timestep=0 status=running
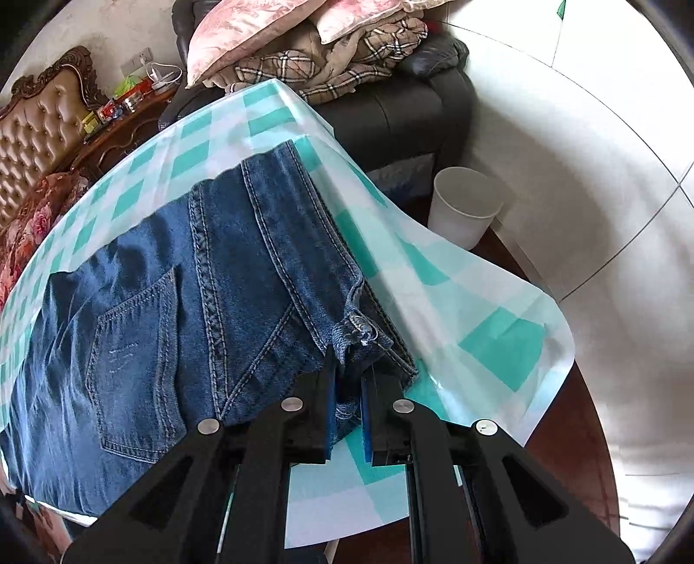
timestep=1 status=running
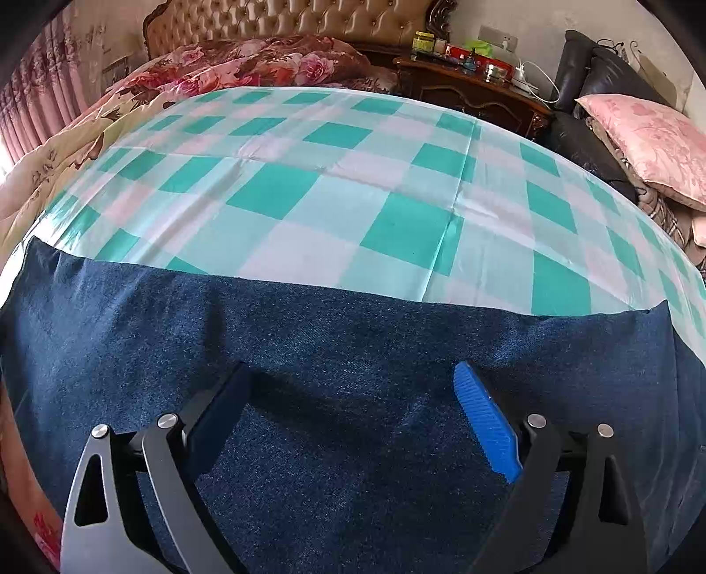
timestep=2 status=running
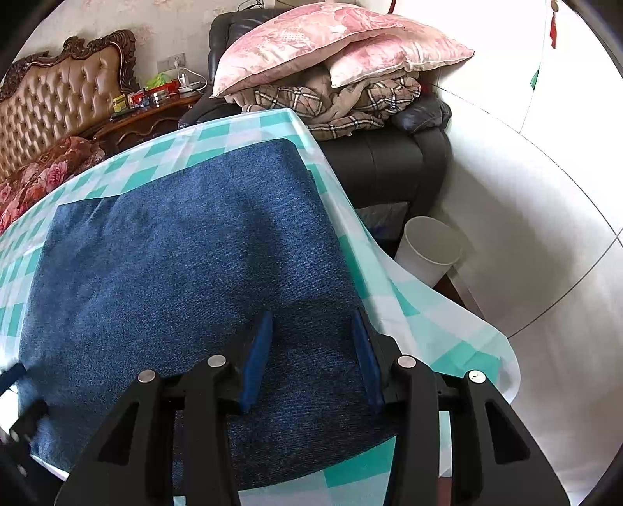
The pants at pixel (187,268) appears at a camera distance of 13.1 cm.
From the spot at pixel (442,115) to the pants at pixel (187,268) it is 87.3 cm.
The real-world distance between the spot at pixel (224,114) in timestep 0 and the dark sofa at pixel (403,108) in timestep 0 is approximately 46.8 cm.
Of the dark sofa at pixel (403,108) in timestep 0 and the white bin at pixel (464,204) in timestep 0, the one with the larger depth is the white bin.
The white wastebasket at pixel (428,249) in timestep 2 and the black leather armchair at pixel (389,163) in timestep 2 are 37.6 cm apart.
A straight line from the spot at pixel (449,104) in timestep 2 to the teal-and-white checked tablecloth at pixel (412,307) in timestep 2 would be 82.3 cm long.
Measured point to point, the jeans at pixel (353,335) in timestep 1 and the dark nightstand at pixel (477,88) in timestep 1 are 95.9 cm apart.
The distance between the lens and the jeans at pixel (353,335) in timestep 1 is 11.4 cm.
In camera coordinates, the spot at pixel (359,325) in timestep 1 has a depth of 11.6 cm.
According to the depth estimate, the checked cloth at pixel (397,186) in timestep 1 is 19.7 cm from the camera.
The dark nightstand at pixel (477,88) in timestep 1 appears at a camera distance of 64.2 cm.
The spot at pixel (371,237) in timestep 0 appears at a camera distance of 17.7 cm.
